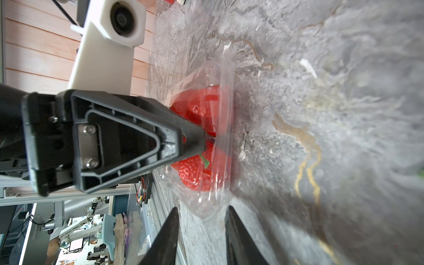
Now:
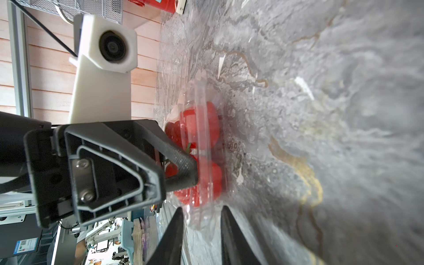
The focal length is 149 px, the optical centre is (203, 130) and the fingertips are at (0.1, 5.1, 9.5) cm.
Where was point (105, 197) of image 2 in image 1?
[112, 164]
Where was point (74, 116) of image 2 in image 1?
[76, 84]
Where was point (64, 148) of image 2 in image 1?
[69, 113]
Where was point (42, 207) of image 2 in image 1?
[42, 172]
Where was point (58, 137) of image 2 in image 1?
[64, 100]
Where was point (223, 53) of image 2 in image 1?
[228, 42]
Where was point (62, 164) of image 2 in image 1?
[65, 130]
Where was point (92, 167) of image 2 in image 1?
[99, 134]
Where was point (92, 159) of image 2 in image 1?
[99, 126]
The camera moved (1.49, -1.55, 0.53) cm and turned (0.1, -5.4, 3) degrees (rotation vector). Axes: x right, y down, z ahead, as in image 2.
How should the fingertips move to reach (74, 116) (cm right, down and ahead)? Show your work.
Same point in image 1: (76, 84)
Lens distortion: small
Corrected for the turn = (76, 84) rotated by (-0.1, 5.4, -3) degrees = (97, 93)
Shift in x = 97 - 74 = 23 px
Pixels from centre = 97 - 203 = -106 px
Depth = (focal length · move right - pixels from centre · move ahead) / shift = (149 · 1.49 - (-106) · 0.53) / 23 = (222.01 - (-56.18)) / 23 = 278.19 / 23 = 12.1 cm
Right of the camera = (x - centre x) · depth / focal length = (74 - 203) · 12.1 / 149 = -10.5 cm
Down from the camera = (y - centre y) · depth / focal length = (116 - 130) · 12.1 / 149 = -1.1 cm
From the fingertips = (right, down, depth) - fingertips = (-10.5, -1.1, 12.1) - (0.1, 5.1, 9.5) = (-10.6, -6.2, 2.6) cm
Between the fingers? no
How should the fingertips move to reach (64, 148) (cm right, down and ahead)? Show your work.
Same point in image 1: (69, 113)
Lens distortion: small
Corrected for the turn = (69, 113) rotated by (-0.1, 5.4, -3) degrees = (92, 121)
Shift in x = 92 - 64 = 28 px
Pixels from centre = 92 - 203 = -111 px
Depth = (focal length · move right - pixels from centre · move ahead) / shift = (149 · 1.49 - (-111) · 0.53) / 28 = (222.01 - (-58.83)) / 28 = 280.84 / 28 = 10.0 cm
Right of the camera = (x - centre x) · depth / focal length = (64 - 203) · 10.0 / 149 = -9.3 cm
Down from the camera = (y - centre y) · depth / focal length = (148 - 130) · 10.0 / 149 = 1.2 cm
From the fingertips = (right, down, depth) - fingertips = (-9.3, 1.2, 10.0) - (0.1, 5.1, 9.5) = (-9.4, -3.9, 0.5) cm
Between the fingers? no
